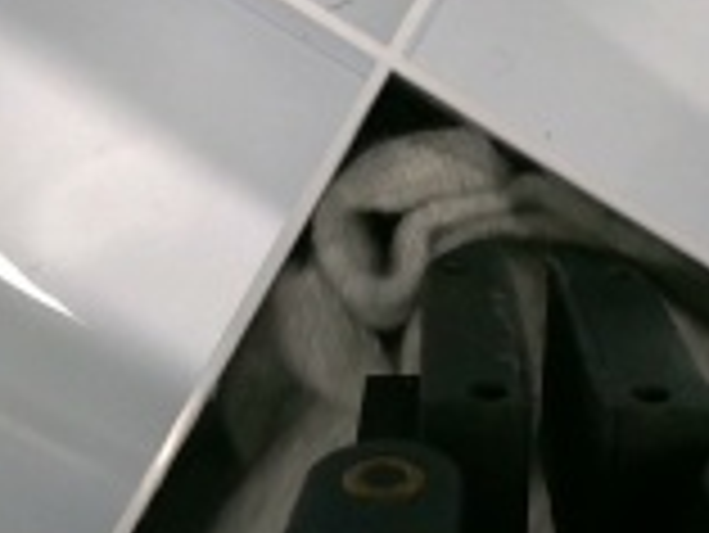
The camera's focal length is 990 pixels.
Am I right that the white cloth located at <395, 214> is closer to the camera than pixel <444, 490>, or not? No.
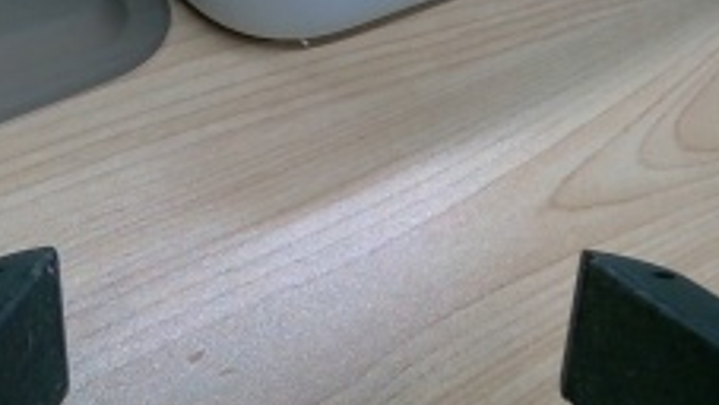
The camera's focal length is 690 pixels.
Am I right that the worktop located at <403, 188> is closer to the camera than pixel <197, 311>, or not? No.
